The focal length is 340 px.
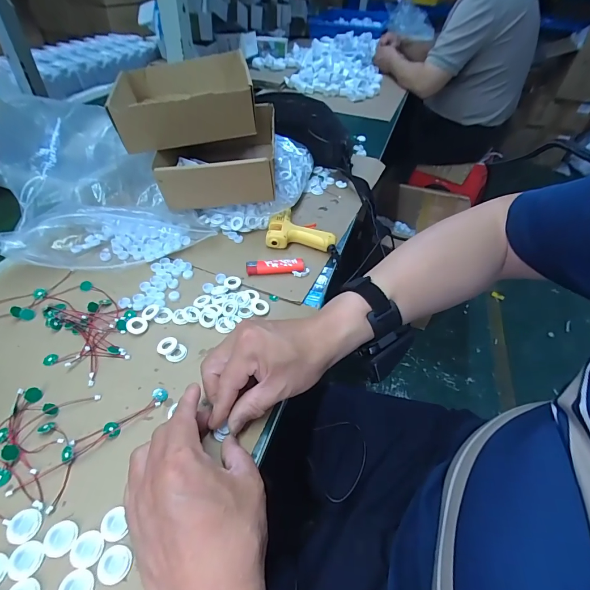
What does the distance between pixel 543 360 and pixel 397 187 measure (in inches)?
35.07

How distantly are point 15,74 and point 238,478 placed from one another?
3.480ft

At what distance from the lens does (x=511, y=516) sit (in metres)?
0.266

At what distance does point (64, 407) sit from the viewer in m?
0.321

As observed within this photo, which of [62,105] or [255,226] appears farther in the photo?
[62,105]

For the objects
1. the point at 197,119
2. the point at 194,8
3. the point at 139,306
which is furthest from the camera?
the point at 194,8

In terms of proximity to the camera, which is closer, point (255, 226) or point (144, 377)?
point (144, 377)

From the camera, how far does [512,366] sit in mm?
1309

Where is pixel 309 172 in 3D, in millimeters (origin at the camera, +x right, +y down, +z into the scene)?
(26, -239, 666)

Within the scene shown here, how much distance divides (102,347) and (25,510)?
0.160m

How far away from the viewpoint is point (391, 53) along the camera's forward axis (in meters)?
1.325

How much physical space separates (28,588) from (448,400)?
1189mm

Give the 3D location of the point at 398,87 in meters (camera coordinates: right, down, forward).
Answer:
(0.364, -0.735, 1.233)

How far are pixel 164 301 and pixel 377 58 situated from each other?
134.3cm

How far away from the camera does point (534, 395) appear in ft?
3.998

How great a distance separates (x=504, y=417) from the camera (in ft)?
1.179

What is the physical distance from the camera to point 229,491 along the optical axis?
235 mm

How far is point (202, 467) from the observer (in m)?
0.238

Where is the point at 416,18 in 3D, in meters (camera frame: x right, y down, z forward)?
(0.574, -1.316, 1.668)

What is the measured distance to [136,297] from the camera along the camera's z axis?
1.388ft

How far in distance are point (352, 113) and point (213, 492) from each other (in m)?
1.034

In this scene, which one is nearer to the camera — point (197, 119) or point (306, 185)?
point (197, 119)

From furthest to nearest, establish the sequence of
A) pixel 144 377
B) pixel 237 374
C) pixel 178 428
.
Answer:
pixel 144 377, pixel 237 374, pixel 178 428
